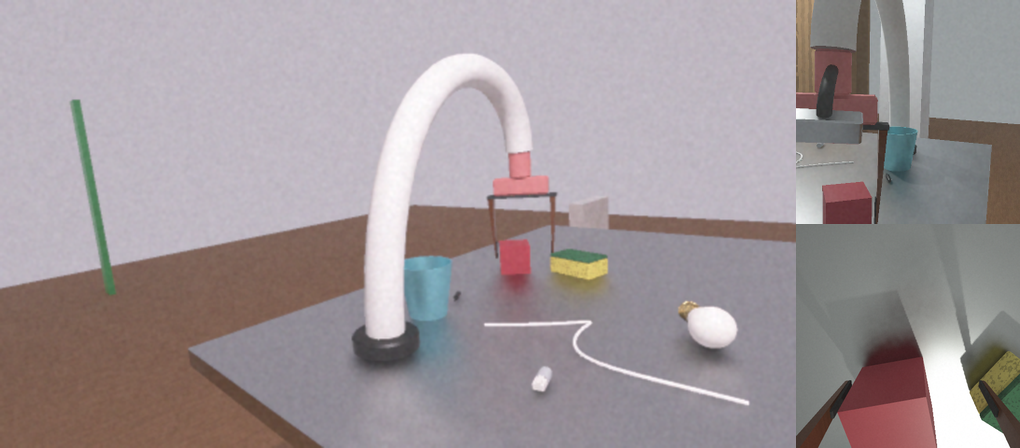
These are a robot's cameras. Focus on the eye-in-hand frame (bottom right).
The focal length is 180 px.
Operator: what's the real distance the spot at (1000, 365) to the block @ (890, 415)
[A] 18.3 centimeters
[B] 10.3 centimeters
Robot: B
Operator: What's the spatial distance between the spot at (899, 348) and the spot at (806, 285)?
[A] 8.9 centimeters
[B] 14.7 centimeters
[C] 39.7 centimeters
[D] 24.1 centimeters
Robot: A
Operator: i need the depth for the block @ (890, 415)
[A] 4.7 centimeters
[B] 11.8 centimeters
[C] 7.5 centimeters
Robot: B
Operator: If I'm looking through this camera, how far away is the spot at (1002, 291)?
[A] 22.4 centimeters
[B] 14.3 centimeters
[C] 35.1 centimeters
Robot: B
Operator: how far away is the spot at (899, 274) from the spot at (970, 406)
[A] 14.5 centimeters
[B] 31.5 centimeters
Robot: A
Operator: How far away from the viewer does the spot at (970, 406) sit?
[A] 78.5 centimeters
[B] 37.8 centimeters
[C] 18.3 centimeters
[D] 162.7 centimeters
Robot: C
Operator: How much is the distance from the spot at (873, 317) to the spot at (1002, 291)?
[A] 39.5 centimeters
[B] 16.8 centimeters
[C] 25.7 centimeters
[D] 10.9 centimeters
Robot: D
